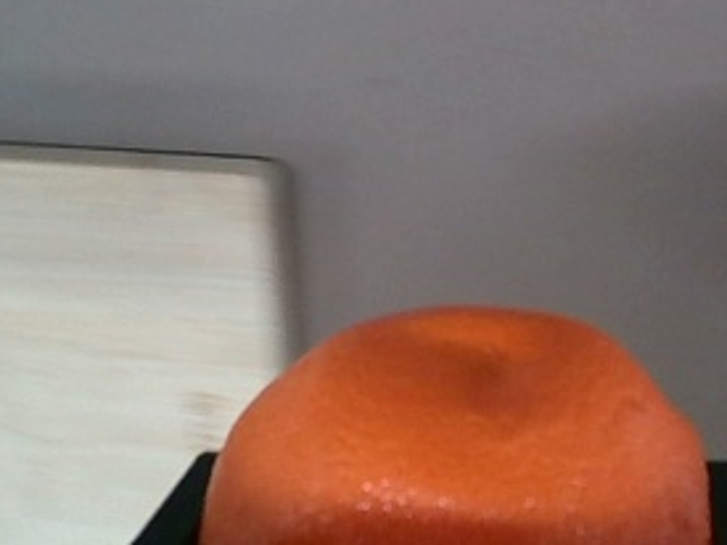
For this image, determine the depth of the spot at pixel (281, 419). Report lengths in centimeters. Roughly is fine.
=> 13 cm
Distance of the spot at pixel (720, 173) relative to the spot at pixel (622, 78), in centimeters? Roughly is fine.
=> 5 cm
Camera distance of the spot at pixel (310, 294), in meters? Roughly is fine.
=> 0.37 m
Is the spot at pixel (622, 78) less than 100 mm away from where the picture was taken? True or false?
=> False
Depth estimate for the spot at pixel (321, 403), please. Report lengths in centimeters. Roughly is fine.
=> 13 cm
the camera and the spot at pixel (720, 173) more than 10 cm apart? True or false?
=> True
